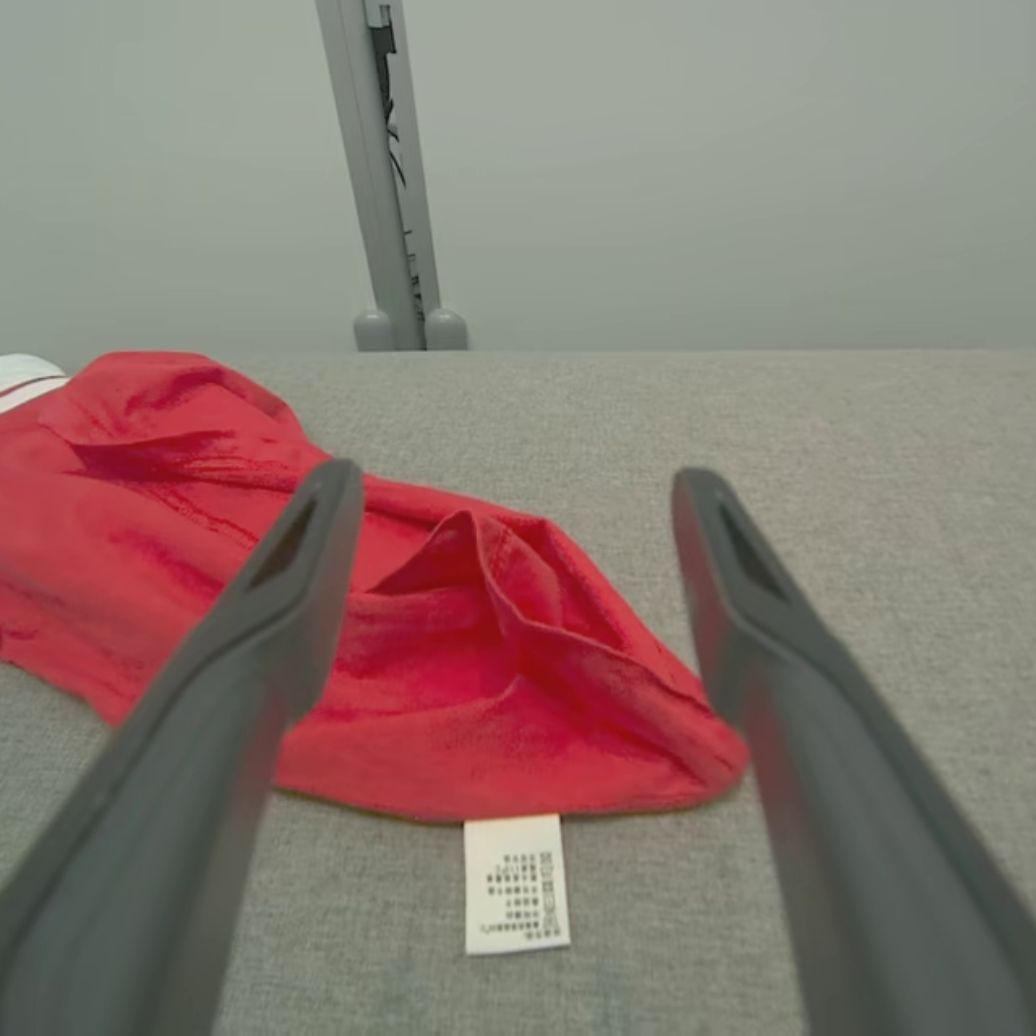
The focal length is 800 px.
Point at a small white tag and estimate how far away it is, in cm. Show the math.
Pixel: (511, 843)
Opposite edges: (466, 888), (565, 881)
Size in pixels = sqrt((565 - 466)**2 + (888 - 881)**2) = 99 px
Physical size ~ 2.5 cm
Distance from the camera = focal length * physical size / size in pixels = 800 * 2.5 / 99 = 20.2 cm
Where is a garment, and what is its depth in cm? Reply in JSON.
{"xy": [7, 511], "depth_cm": 26.8}
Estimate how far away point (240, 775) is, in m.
0.068
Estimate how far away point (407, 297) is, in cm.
74.5
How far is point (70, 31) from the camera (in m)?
0.634
